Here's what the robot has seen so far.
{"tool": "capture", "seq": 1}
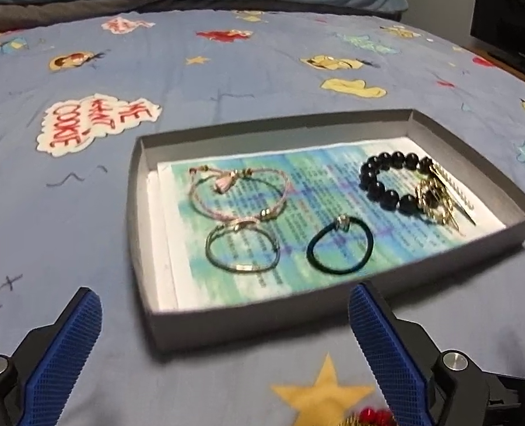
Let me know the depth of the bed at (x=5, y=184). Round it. 0.27 m
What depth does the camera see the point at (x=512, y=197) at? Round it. 0.26 m
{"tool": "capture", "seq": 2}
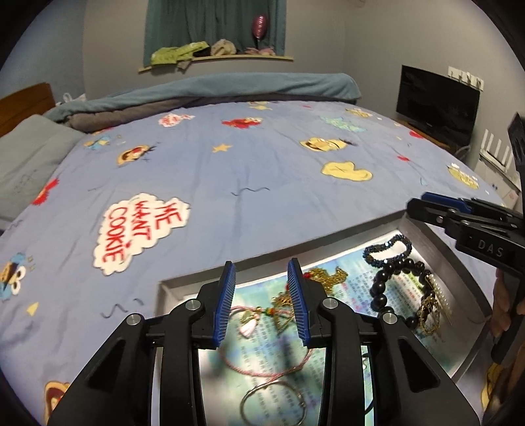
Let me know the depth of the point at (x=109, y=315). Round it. 0.14 m
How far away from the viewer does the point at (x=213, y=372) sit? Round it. 0.12 m
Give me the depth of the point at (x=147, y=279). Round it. 0.18 m
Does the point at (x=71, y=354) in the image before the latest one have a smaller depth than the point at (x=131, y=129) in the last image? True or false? true
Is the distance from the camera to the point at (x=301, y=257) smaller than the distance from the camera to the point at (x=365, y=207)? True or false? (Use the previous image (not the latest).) true
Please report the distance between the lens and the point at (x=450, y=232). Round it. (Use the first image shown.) 0.26 m
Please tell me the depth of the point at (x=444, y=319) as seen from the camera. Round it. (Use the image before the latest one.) 0.20 m
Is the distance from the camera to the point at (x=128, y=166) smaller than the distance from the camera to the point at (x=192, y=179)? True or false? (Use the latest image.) false
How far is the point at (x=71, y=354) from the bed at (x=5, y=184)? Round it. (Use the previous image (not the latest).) 0.27 m
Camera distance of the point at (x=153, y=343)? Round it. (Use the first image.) 0.17 m
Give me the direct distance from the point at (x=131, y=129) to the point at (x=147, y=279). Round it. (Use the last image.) 0.69 m
